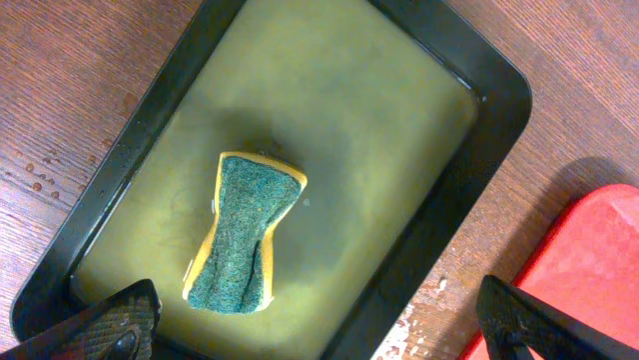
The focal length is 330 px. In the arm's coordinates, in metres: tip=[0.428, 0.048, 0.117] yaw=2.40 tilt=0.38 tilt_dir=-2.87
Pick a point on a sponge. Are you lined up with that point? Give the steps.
Sponge: at (261, 185)
Going straight down, the gripper lands at: (283, 215)
Error right in the image ≈ -0.013 m
Error up in the image ≈ 0.019 m
Image right, in the arm's axes = (cos(yaw), sin(yaw)) = (cos(2.40), sin(2.40)) = (-0.737, 0.675)
Image up, in the arm's axes = (-sin(yaw), cos(yaw)) = (-0.675, -0.737)
Move = error right × image right + error up × image up = -0.013 × (-0.737, 0.675) + 0.019 × (-0.675, -0.737) = (-0.003, -0.023) m
New position = tip + move = (0.428, 0.048) + (-0.003, -0.023) = (0.425, 0.025) m
Distance to move = √((-0.003)² + (-0.023)²) = 0.023 m
Lined up (within 0.02 m)? 0.023 ≥ 0.02, so no
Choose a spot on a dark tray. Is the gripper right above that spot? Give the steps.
Dark tray: at (426, 19)
Going straight down, the gripper lands at: (283, 215)
Error right in the image ≈ 0.089 m
Error up in the image ≈ 0.119 m
Image right, in the arm's axes = (cos(yaw), sin(yaw)) = (cos(2.40), sin(2.40)) = (-0.737, 0.675)
Image up, in the arm's axes = (-sin(yaw), cos(yaw)) = (-0.675, -0.737)
Move = error right × image right + error up × image up = 0.089 × (-0.737, 0.675) + 0.119 × (-0.675, -0.737) = (-0.146, -0.028) m
New position = tip + move = (0.428, 0.048) + (-0.146, -0.028) = (0.282, 0.020) m
Distance to move = √((-0.146)² + (-0.028)²) = 0.149 m
Lined up (within 0.02 m)? 0.149 ≥ 0.02, so no
